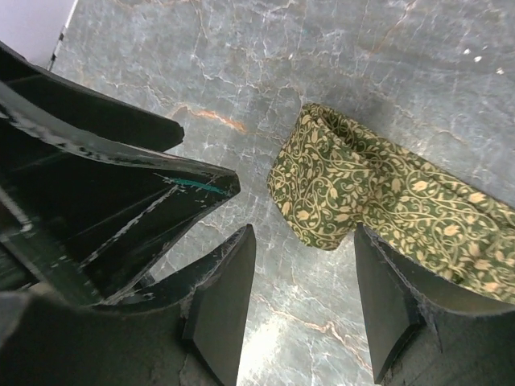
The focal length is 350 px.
The distance separating the olive-green vine-patterned fabric necktie from the fingertips is 3.8 cm.
